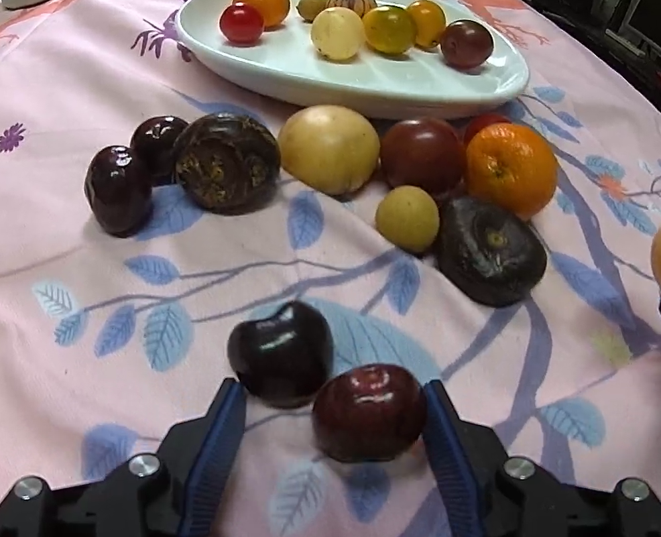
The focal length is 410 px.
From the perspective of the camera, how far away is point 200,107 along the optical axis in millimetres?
205

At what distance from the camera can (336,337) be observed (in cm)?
13.8

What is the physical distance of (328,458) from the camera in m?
0.102

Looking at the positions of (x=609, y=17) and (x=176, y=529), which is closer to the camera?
(x=176, y=529)

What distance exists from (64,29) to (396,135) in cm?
36.7

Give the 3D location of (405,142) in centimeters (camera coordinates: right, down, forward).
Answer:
(3.2, -5.4, 16.8)

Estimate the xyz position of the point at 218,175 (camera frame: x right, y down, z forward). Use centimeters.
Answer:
(-4.4, -3.7, 15.5)

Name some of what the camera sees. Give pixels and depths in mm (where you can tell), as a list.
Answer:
- dark cherry-like fruit (281, 354): 112 mm
- red plum (369, 412): 99 mm
- white oval plate (351, 79)

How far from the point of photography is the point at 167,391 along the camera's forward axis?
0.119 meters

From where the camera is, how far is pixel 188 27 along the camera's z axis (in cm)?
22.9

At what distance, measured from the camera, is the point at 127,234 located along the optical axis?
155mm

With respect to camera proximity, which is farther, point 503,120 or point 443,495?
point 503,120

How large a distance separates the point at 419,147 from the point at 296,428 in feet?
0.398

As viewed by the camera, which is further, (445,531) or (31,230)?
(31,230)

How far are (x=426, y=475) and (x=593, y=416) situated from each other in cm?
6.0

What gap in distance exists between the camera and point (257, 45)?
26.2 cm

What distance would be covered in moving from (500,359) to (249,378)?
88mm

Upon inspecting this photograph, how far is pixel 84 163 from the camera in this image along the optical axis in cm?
18.0
